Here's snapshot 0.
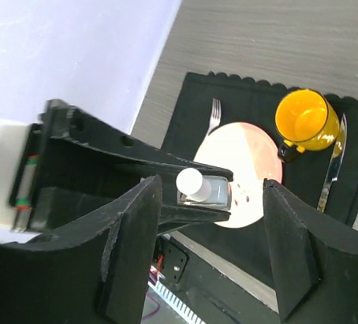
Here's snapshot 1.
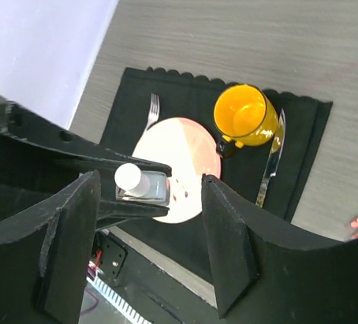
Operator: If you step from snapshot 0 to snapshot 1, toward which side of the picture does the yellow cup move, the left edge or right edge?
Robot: Left edge.
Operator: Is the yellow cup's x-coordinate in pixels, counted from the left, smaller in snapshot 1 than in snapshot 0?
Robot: Yes.
